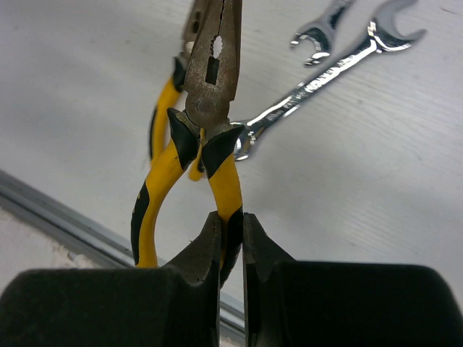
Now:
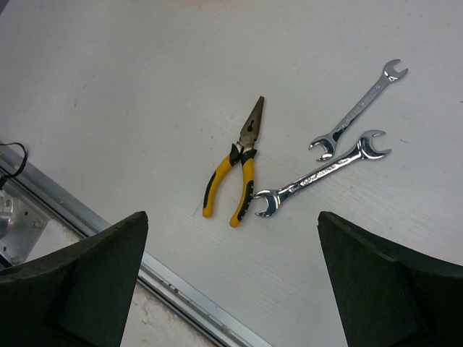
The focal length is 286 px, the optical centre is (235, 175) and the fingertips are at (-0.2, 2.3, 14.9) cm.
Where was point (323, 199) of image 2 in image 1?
[317, 125]
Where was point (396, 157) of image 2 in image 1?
[434, 42]
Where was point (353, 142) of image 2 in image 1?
[361, 26]
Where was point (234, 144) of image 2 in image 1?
[178, 59]
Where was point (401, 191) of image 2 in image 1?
[439, 99]
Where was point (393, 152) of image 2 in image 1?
[428, 34]
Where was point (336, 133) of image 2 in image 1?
[334, 15]
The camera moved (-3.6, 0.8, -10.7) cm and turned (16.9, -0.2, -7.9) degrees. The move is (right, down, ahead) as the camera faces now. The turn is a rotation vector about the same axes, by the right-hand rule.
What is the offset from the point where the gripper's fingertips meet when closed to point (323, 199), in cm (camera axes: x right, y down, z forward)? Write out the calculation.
In image 1: (317, 125)
Lens distortion: small
Corrected for the turn = (317, 125) rotated by (-16.9, 0.2, 7.9) degrees = (318, 222)
Parallax in y = 222 - 199 = 23 px
Pixels from centre = 222 - 175 = 47 px
Depth = (focal length * move down - pixels from centre * move ahead) / parallax = (286 * 0.8 - 47 * (-10.7)) / 23 = (228.8 - (-502.9)) / 23 = 731.7 / 23 = 31.8 cm
Right of the camera = (x - centre x) * depth / focal length = (323 - 235) * 31.8 / 286 = 9.8 cm
Down from the camera = (y - centre y) * depth / focal length = (199 - 175) * 31.8 / 286 = 2.7 cm
From the fingertips = (right, down, depth) - fingertips = (9.8, 2.7, 31.8) - (-0.2, 2.3, 14.9) = (10.0, 0.4, 16.9) cm
Is that point where the fingertips would close? no
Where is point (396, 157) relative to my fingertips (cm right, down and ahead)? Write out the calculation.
In image 1: (434, 42)
Lens distortion: small
Corrected for the turn = (434, 42) rotated by (-16.9, 0.2, 7.9) degrees = (431, 160)
Parallax in x = 431 - 396 = 35 px
Pixels from centre = 431 - 235 = 196 px
Depth = (focal length * move right - pixels from centre * move ahead) / parallax = (286 * (-3.6) - 196 * (-10.7)) / 35 = (-1029.6 - (-2097.2)) / 35 = 1067.6 / 35 = 30.5 cm
Right of the camera ≈ 17.4 cm
Down from the camera ≈ -2.0 cm
From the fingertips = (right, down, depth) - fingertips = (17.4, -2.0, 30.5) - (-0.2, 2.3, 14.9) = (17.6, -4.3, 15.6) cm
Is that point where the fingertips would close? no
